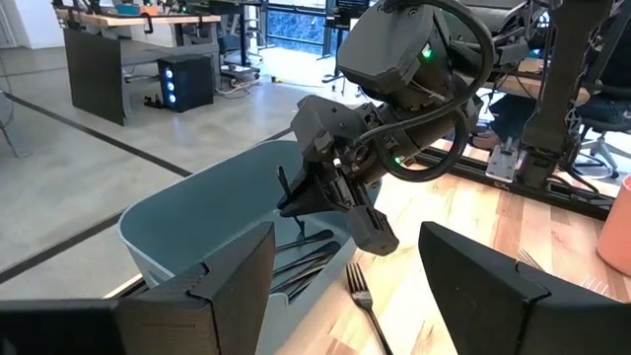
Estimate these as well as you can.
After going 20 cm forward, am I still short of the dark utensil at pixel [318, 254]? (yes/no)
=> yes
In gripper terms, how much left/right and up/down until the tool tip points at the dark utensil at pixel [318, 254]?
=> Approximately 1.1 cm left and 18.7 cm down.
What does the arm have to do, in the gripper's frame, to bring its fingertips to the dark fork?
=> Approximately 3.8 cm right, 20.2 cm down and 23.0 cm forward.
